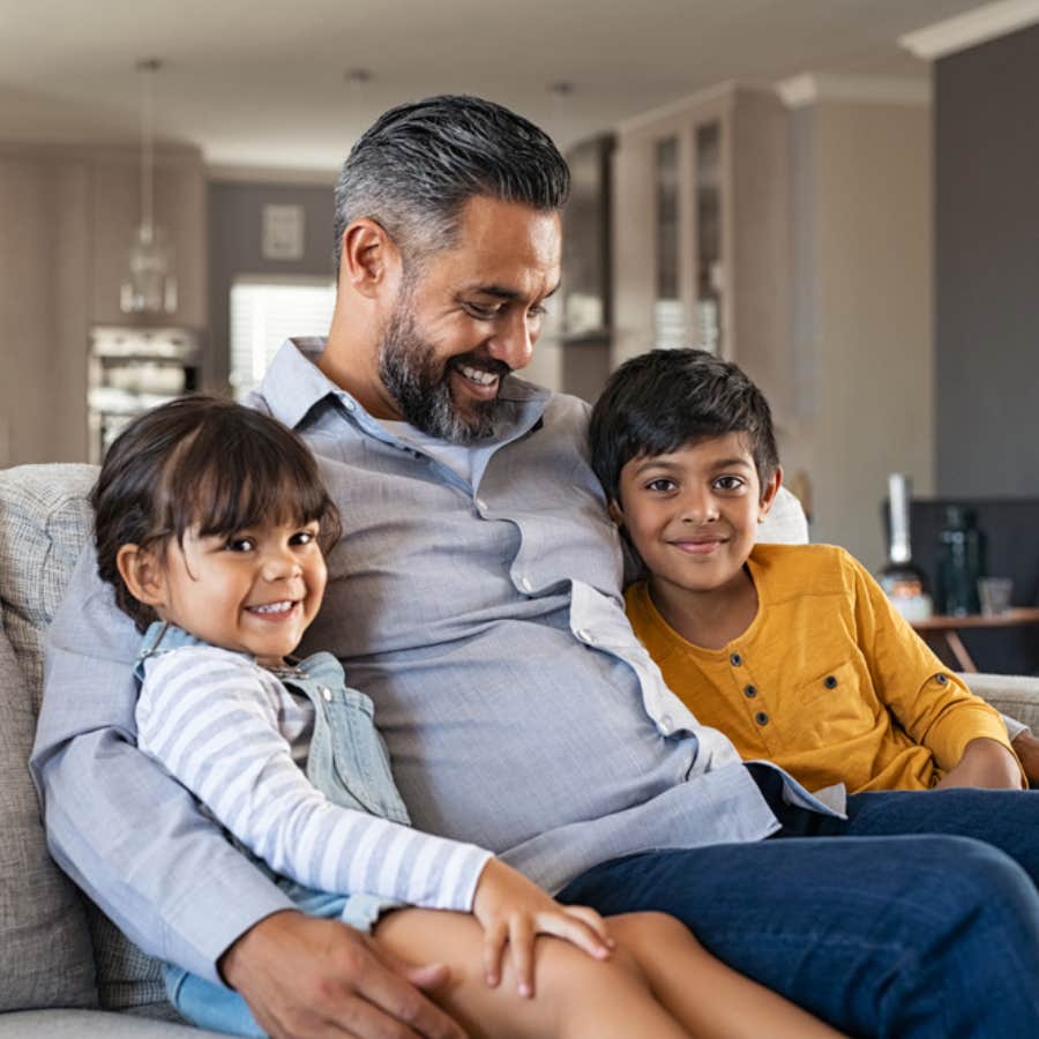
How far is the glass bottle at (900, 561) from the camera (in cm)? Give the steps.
Edge pixels: (890, 474), (919, 623)
Actual size ≈ 40.4 cm
Apparent size = √((919 − 890)² + (623 − 474)²) = 152 px
Focal length ≈ 1610 px
Depth = focal length × actual size ÷ apparent size = 1610 × 40.4 ÷ 152 = 427.9 cm
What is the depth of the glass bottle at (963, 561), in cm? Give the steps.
Edge pixels: (964, 507), (956, 617)
Actual size ≈ 30.6 cm
Apparent size = √((964 − 956)² + (617 − 507)²) = 110 px
Depth = focal length × actual size ÷ apparent size = 1610 × 30.6 ÷ 110 = 447.9 cm
